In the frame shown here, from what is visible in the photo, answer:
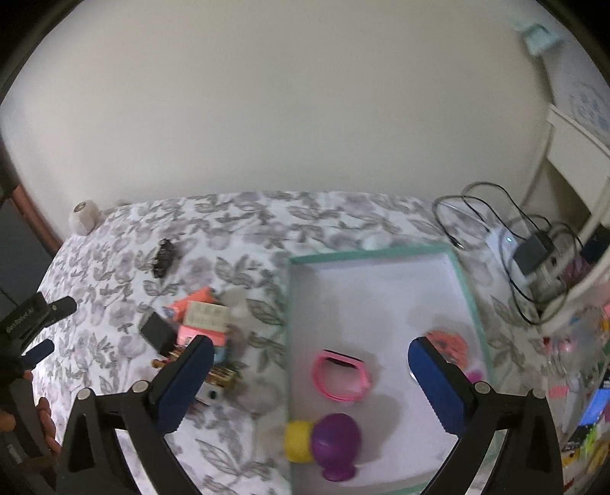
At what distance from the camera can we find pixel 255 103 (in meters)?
0.327

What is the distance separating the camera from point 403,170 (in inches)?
15.49

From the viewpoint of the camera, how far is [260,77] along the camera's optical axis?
0.945ft

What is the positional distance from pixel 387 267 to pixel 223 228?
27.7 cm

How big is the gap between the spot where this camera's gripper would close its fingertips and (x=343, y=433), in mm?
105

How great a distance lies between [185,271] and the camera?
1.114 ft

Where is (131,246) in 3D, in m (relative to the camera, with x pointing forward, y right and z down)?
(0.395, -0.381, -0.046)

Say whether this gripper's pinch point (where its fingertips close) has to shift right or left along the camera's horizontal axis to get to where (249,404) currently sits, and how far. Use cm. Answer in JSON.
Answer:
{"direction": "left", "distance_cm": 6.7}

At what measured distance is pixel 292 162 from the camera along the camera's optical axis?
0.412 metres

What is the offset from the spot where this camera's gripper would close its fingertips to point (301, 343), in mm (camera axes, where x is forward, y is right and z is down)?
(130, -10, 49)

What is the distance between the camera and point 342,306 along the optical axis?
0.282 meters

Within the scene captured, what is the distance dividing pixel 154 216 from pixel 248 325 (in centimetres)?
37.8

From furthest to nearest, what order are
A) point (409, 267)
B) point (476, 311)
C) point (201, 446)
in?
point (409, 267), point (476, 311), point (201, 446)

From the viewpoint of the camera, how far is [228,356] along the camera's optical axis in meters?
0.256

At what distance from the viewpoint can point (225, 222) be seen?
1.311 feet

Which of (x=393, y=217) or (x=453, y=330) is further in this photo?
(x=393, y=217)

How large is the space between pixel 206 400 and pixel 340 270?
0.235m

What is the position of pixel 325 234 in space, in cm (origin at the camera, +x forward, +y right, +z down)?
(34.9, 2.5, -5.1)

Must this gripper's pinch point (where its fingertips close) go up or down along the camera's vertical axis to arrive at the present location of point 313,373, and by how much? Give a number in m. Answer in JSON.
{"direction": "down", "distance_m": 0.071}

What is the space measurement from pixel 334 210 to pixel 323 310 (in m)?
0.188

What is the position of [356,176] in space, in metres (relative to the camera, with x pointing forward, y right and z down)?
(0.418, 0.090, -0.177)

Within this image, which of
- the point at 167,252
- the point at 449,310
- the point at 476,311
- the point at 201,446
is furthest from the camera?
the point at 167,252

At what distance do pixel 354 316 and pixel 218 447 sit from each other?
225mm

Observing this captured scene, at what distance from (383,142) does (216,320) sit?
38.5 centimetres

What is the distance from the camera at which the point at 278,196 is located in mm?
425

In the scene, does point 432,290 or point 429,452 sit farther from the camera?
point 432,290

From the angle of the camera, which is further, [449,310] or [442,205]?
[442,205]
